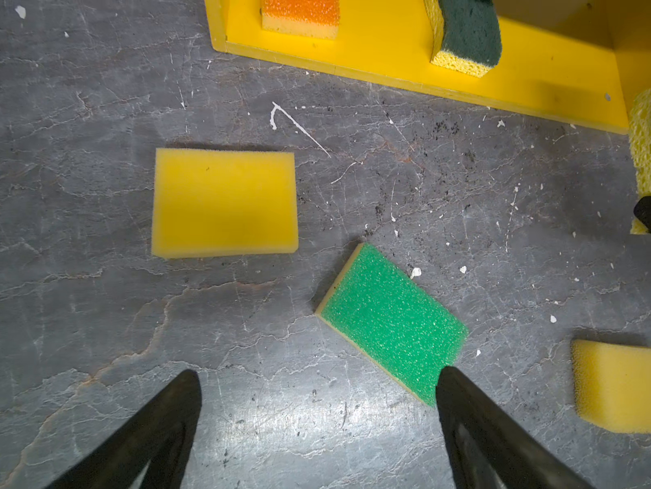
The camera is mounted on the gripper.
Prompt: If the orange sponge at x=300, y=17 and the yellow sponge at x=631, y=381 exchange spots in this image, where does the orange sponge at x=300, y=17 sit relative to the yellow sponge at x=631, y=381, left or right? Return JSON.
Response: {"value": "right"}

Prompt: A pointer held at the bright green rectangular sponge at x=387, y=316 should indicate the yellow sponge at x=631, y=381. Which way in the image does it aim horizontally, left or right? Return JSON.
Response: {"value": "right"}

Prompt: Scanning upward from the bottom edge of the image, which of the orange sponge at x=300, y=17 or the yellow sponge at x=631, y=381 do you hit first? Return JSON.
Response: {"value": "the yellow sponge"}

